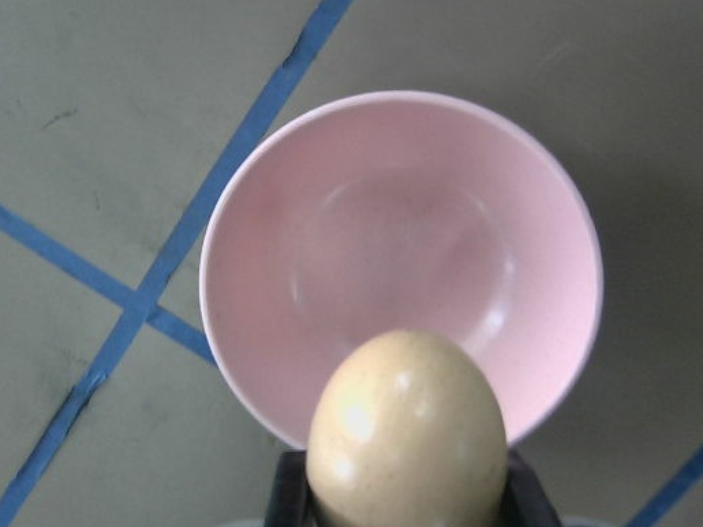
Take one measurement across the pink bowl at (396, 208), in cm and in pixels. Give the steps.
Physical size ≈ 13.4 cm
Opposite edges: (199, 272), (599, 264)
Size in the image = √((599 − 199)² + (272 − 264)²) = 400 px
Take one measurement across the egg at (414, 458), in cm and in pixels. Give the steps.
Physical size ≈ 4.5 cm
Opposite edges: (307, 455), (505, 461)
Size in the image = √((505 − 307)² + (461 − 455)²) = 198 px
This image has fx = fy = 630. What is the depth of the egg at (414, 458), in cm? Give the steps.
Depth = focal length × physical size ÷ size in the image = 630 × 4.5 ÷ 198 = 14.3 cm
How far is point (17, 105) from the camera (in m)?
0.26
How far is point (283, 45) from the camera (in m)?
0.25
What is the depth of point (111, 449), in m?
0.29
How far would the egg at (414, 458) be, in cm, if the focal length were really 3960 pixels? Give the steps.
Depth = focal length × physical size ÷ size in the image = 3960 × 4.5 ÷ 198 = 90.0 cm
